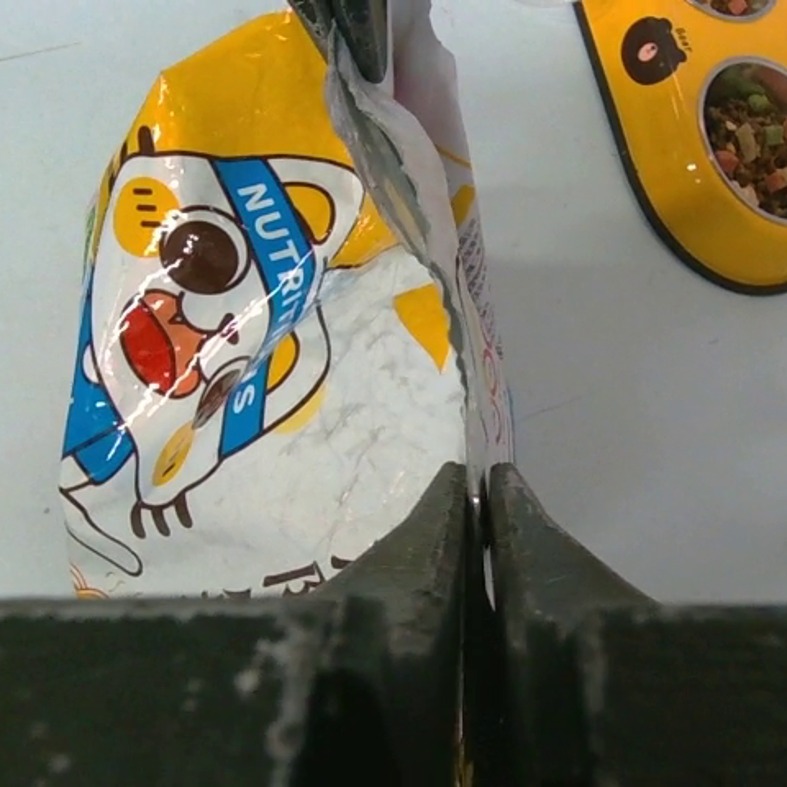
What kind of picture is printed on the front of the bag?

A cartoon animal face

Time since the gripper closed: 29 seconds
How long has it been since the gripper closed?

It has been 29 seconds since the gripper closed.

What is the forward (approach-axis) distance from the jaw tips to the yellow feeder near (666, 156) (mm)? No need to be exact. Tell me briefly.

371 millimetres more.

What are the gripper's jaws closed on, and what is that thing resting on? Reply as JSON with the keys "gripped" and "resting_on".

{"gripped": "yellow and white bag", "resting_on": "pale surface"}

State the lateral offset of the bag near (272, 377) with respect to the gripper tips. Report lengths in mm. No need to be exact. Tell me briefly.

Probably 54 millimetres left.

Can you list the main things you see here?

Printed bag, yellow bowl holder with food, dark gripper jaws

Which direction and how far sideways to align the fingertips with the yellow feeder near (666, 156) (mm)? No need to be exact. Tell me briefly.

135 millimetres right, approximately.

